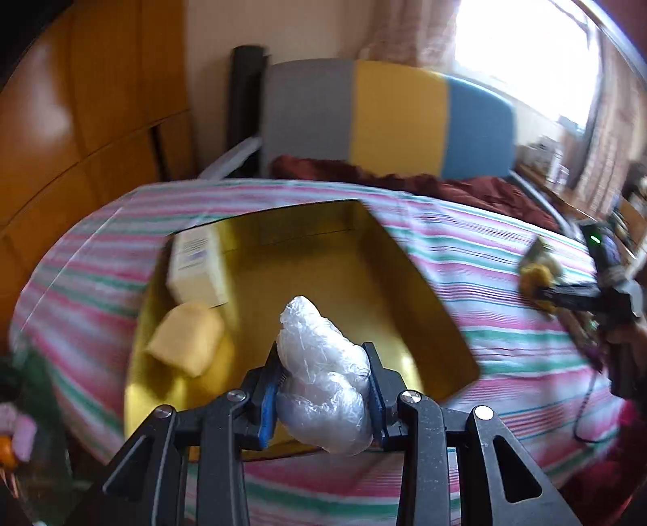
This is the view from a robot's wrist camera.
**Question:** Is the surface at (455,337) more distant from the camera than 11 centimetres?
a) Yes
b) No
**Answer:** a

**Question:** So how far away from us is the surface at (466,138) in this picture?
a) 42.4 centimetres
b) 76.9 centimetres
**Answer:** b

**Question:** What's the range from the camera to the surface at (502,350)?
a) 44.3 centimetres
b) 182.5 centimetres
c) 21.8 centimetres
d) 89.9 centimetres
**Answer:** c

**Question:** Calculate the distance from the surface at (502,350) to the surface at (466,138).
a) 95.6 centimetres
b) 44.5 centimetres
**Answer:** a

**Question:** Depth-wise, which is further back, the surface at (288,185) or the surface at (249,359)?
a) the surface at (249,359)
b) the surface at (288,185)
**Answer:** b

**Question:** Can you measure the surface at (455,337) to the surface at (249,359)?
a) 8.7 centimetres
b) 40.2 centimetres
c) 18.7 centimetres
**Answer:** c

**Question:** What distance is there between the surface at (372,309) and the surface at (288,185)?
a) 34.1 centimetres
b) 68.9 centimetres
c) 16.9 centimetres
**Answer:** a

